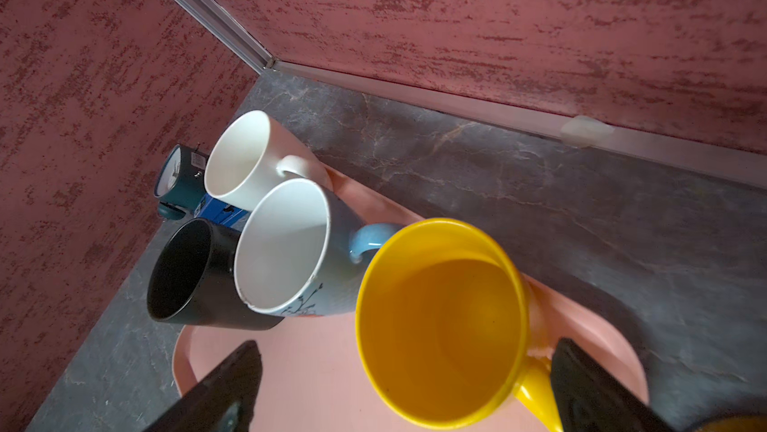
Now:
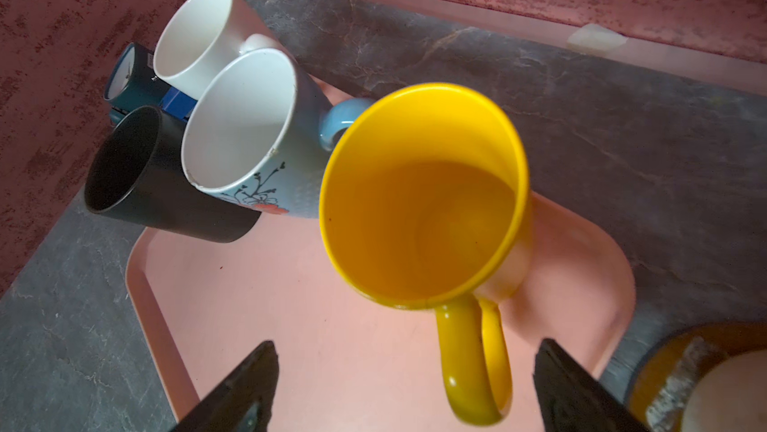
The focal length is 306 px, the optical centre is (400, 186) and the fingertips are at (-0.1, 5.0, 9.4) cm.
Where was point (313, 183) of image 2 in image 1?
[345, 292]
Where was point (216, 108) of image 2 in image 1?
[262, 231]
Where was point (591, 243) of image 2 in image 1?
[601, 335]
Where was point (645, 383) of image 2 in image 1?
out of view
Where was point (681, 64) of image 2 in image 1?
[664, 154]
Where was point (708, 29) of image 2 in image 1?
[684, 124]
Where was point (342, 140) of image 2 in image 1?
[370, 266]
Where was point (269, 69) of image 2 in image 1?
[304, 194]
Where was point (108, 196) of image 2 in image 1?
[167, 305]
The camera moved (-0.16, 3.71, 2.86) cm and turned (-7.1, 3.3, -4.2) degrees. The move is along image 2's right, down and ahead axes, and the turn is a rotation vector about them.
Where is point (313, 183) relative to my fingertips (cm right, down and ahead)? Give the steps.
Match in image 1: (345, 292)
Lens distortion: small, but non-square pixels can throw off triangulation
Depth by eye ≈ 16.5 cm
Right of the camera = (x - centre x) · depth / focal length = (313 - 400) · 16.5 / 306 = -4.7 cm
Down from the camera = (y - centre y) · depth / focal length = (183 - 186) · 16.5 / 306 = -0.2 cm
Offset = (right, down, depth) - fingertips = (-4.7, -0.2, 16.5) - (-0.1, 5.0, 9.4) = (-4.6, -5.2, 7.1) cm
Would closing now pinch that exact spot? no
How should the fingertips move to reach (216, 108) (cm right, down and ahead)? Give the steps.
Match in image 1: (262, 231)
Lens distortion: small, but non-square pixels can throw off triangulation
Depth by eye ≈ 18.5 cm
Right of the camera ≈ -11.2 cm
Down from the camera ≈ -4.4 cm
Offset = (right, down, depth) - fingertips = (-11.2, -4.4, 18.5) - (-0.1, 5.0, 9.4) = (-11.1, -9.4, 9.1) cm
Would closing now pinch that exact spot? no
